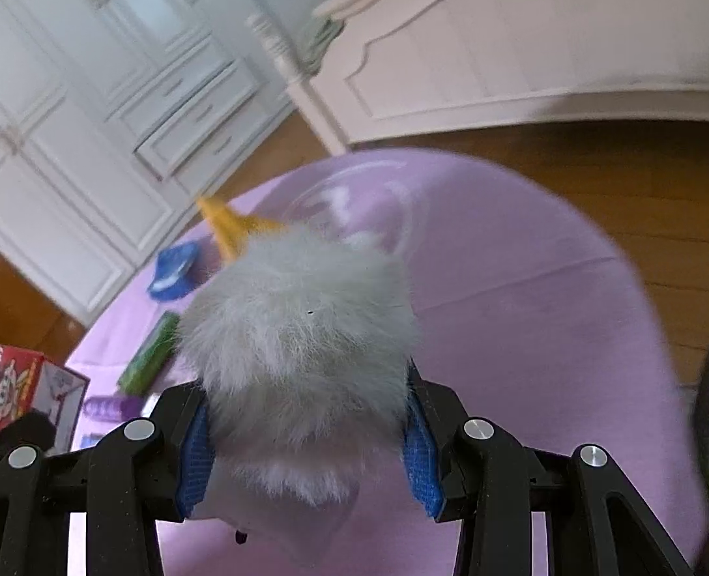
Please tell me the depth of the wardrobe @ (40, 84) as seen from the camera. 1373 mm.
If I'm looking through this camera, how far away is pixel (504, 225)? 215 mm.
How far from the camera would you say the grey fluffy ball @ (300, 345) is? 88 mm.
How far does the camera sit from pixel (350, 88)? 1152 mm.
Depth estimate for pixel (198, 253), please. 396 mm.
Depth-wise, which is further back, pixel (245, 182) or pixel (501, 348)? Pixel (245, 182).
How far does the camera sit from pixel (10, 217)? 1410 mm.
